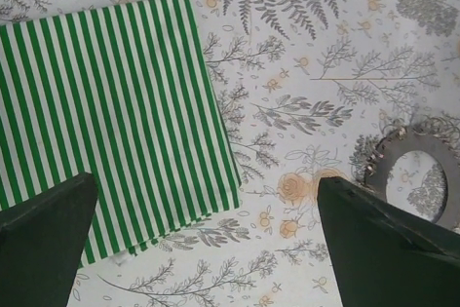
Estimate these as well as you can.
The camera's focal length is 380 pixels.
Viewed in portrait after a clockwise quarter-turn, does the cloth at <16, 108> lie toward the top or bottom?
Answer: top
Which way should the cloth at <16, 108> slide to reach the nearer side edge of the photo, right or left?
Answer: left
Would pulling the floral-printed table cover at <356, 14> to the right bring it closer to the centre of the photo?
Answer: no
